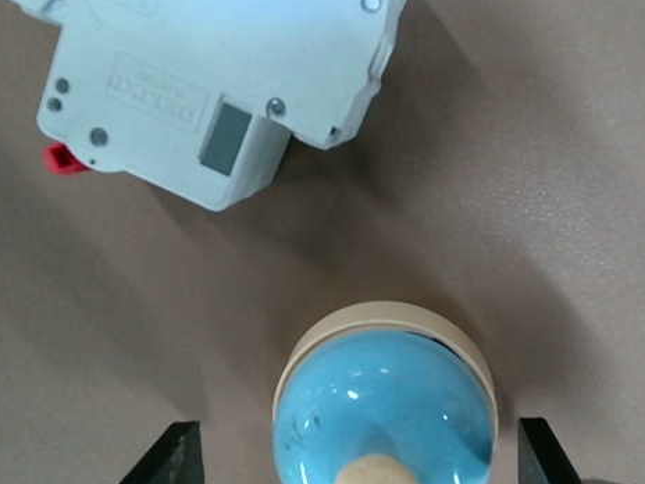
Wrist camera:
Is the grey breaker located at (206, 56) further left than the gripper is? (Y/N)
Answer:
Y
